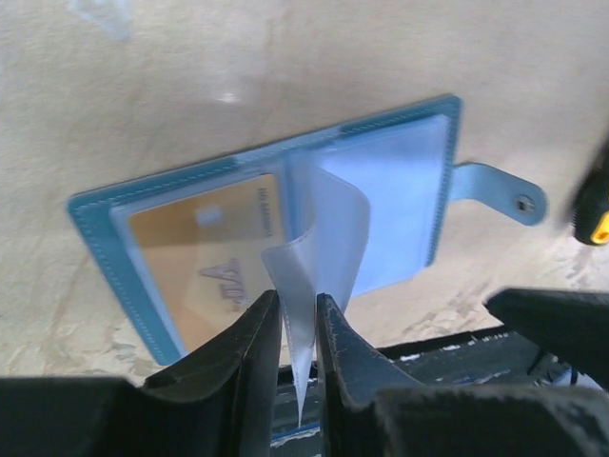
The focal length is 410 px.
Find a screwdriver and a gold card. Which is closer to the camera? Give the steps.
Screwdriver: pixel (606, 199), depth: about 25.3 cm
Gold card: pixel (203, 235), depth: about 15.8 cm
Depths: 15.8 < 25.3
Closer: gold card
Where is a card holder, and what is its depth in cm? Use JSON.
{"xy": [178, 228], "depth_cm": 15.1}
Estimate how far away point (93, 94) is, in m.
0.118
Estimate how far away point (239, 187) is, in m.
0.152
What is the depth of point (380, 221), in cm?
19.1
